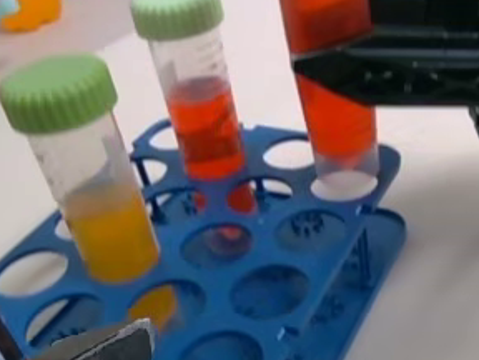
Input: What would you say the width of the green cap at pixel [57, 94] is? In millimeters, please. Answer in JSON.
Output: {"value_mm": 34}
